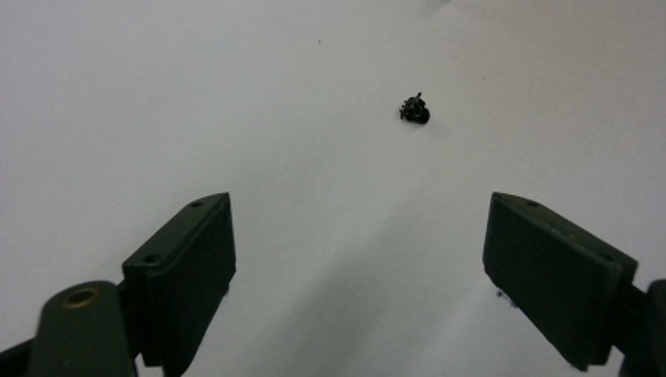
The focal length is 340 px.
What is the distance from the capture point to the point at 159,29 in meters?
0.245

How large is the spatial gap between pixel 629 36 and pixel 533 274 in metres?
0.232

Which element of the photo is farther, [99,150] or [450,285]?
[99,150]

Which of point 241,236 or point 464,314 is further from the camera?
point 241,236

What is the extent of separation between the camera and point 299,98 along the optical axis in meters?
0.204

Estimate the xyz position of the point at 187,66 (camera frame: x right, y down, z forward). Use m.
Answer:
(-0.096, -0.081, 0.224)

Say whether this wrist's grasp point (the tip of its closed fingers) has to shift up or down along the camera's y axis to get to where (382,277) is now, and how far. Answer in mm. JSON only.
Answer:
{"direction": "down", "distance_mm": 31}

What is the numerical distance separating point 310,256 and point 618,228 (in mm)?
142

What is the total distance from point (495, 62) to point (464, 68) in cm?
2.1

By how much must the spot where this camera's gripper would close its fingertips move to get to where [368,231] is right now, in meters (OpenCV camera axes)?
(0.007, 0.013, 0.047)

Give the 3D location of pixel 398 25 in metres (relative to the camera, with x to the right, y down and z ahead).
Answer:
(0.044, -0.111, 0.231)

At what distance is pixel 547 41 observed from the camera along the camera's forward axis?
0.712ft

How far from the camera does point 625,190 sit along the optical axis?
16.4cm

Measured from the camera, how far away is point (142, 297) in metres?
0.064

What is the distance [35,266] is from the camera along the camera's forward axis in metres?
0.161

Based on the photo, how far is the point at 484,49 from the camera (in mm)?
216

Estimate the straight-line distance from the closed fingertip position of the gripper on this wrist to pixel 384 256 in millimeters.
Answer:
49

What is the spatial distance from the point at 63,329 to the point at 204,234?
0.030 m

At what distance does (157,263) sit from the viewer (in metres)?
0.064

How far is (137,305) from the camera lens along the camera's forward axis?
0.065 metres

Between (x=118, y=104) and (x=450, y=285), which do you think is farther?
(x=118, y=104)

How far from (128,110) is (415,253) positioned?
18.8 cm

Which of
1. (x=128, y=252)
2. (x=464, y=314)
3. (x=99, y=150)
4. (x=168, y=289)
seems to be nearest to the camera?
(x=168, y=289)

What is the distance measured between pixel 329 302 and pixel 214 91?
146mm

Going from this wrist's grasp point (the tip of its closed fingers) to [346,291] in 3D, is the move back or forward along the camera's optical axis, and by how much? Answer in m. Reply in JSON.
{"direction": "forward", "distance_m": 0.034}

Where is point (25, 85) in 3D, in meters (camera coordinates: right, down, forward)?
(-0.203, -0.068, 0.224)

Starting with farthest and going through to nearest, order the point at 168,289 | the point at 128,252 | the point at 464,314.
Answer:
1. the point at 128,252
2. the point at 464,314
3. the point at 168,289
